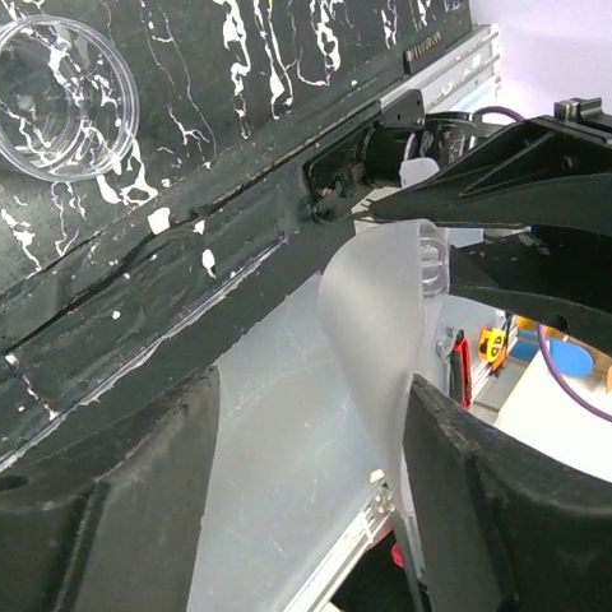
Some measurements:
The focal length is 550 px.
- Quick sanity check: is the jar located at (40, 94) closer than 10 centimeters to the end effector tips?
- No
